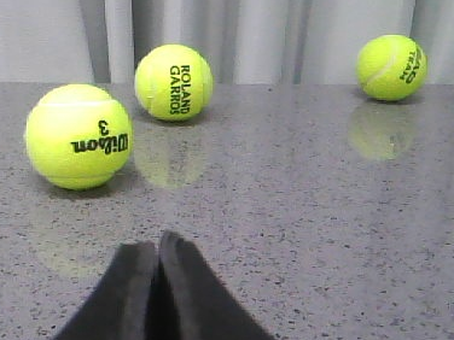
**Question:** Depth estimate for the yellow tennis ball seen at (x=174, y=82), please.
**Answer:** 487 millimeters or so.

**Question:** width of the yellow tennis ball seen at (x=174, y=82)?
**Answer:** Probably around 66 millimeters.

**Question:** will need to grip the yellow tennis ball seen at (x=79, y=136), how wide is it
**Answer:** My estimate is 66 millimeters.

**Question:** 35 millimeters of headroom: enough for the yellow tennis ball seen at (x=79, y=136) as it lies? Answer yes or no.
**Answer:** No

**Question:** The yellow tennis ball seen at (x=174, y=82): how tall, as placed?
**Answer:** It's 61 millimeters tall.

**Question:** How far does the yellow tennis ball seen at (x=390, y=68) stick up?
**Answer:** It stands 58 millimeters high.

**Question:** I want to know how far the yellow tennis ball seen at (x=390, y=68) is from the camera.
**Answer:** Close to 564 millimeters.

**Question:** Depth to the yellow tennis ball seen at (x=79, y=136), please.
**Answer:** 348 millimeters or so.

